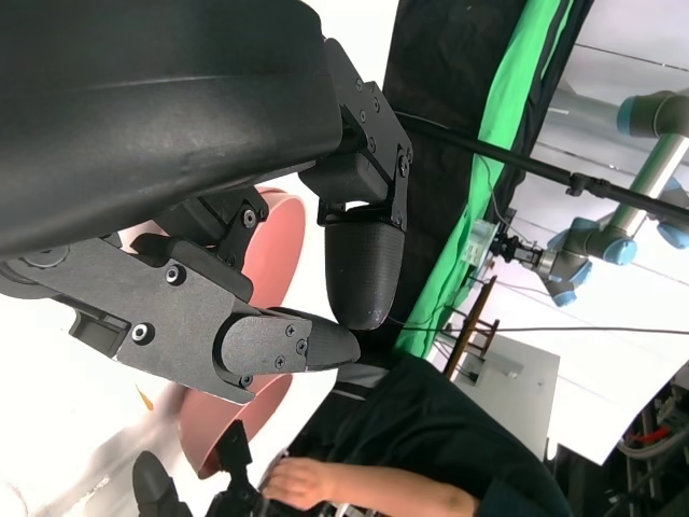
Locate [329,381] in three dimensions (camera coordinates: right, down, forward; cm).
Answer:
(-4.1, 24.9, 86.4)

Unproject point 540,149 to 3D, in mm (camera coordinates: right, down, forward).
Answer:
(810, -466, 1805)

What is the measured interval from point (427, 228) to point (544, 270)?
551 mm

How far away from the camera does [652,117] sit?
1.106m

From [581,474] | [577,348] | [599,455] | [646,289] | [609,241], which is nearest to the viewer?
[609,241]

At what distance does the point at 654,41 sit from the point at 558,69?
0.679m

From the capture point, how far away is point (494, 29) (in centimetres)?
67.3

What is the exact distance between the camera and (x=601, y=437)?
7.267 ft

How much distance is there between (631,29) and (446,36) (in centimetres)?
123.2

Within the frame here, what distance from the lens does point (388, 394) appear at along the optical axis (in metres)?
0.946

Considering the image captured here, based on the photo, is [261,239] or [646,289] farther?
[646,289]

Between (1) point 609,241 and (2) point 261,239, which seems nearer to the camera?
(2) point 261,239

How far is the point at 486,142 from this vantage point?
744 mm

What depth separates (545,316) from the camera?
2.030 metres

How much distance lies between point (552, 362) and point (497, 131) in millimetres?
1137

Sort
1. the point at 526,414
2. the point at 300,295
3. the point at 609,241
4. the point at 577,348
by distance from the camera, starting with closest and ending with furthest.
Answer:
the point at 300,295 → the point at 609,241 → the point at 526,414 → the point at 577,348

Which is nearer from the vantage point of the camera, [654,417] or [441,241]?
[441,241]

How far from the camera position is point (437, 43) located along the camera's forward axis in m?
0.720

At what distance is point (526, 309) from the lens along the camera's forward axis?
2.052m

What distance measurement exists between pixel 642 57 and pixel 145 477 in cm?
191.9

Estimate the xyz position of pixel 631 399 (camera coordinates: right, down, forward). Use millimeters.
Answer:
(1357, 678, 2040)

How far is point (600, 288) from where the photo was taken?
1859 millimetres

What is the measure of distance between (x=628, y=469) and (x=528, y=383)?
286.9 cm
